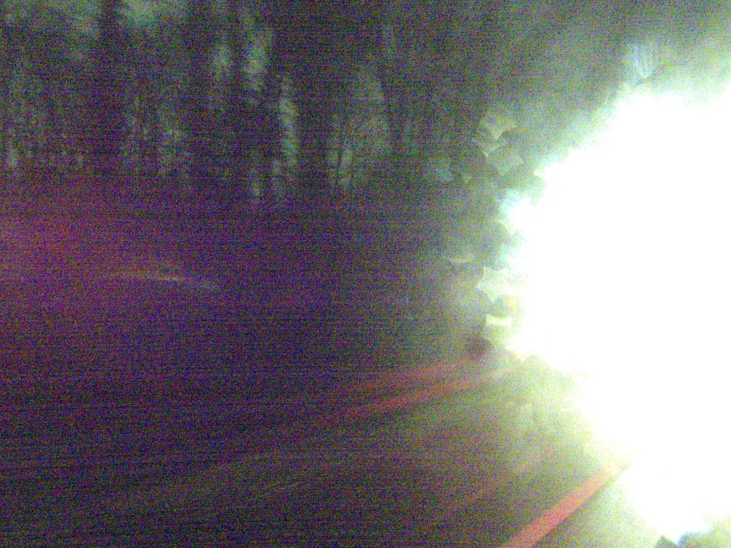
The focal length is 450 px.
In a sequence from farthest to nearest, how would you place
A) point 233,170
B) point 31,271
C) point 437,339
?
point 233,170 → point 437,339 → point 31,271

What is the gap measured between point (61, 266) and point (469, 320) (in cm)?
788

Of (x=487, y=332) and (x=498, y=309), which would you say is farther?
(x=498, y=309)

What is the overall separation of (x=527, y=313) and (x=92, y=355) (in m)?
9.96

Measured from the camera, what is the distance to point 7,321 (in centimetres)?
480

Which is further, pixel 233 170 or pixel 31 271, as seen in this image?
pixel 233 170

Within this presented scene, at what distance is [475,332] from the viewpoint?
10038 mm

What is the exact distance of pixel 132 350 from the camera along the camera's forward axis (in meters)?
8.64

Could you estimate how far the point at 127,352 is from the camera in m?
8.78

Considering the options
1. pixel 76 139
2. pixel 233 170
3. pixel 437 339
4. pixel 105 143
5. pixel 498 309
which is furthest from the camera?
pixel 233 170

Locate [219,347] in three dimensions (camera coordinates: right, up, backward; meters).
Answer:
(-3.30, -1.61, -10.17)

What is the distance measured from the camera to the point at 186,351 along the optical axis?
10618mm

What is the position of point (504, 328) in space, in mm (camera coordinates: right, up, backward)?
(3185, -1188, -10528)

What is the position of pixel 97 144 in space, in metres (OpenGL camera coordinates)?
(-3.46, 1.62, -5.73)

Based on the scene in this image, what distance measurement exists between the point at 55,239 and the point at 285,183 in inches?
814

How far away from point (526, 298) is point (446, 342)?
4162 mm

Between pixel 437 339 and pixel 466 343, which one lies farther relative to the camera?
pixel 437 339

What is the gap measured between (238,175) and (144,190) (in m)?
12.7

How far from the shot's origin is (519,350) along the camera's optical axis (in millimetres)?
10103

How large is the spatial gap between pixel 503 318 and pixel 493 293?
102 inches

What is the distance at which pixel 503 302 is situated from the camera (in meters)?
12.0

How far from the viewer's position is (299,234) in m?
7.32

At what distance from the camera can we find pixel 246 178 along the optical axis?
18.6 m
